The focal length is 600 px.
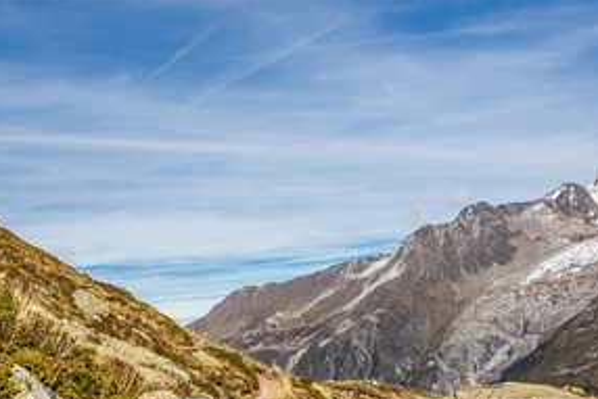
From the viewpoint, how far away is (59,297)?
33177 millimetres

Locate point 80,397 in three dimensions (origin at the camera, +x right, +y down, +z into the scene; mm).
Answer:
(-3178, 2889, 8068)

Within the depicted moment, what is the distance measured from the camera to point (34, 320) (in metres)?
10.7

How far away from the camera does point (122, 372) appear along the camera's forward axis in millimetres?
13439

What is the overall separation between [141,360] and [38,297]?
284 inches

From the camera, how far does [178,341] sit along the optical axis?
44.3 meters

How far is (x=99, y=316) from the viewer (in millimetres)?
34683

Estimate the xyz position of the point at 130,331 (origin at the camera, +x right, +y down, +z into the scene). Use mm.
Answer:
(-10504, 8192, 35525)

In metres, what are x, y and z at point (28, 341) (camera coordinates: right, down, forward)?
(-4.35, 2.27, 8.85)

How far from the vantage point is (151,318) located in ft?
149

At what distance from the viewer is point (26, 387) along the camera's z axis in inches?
275

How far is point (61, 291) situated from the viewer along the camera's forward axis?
3482 cm

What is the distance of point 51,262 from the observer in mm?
42902
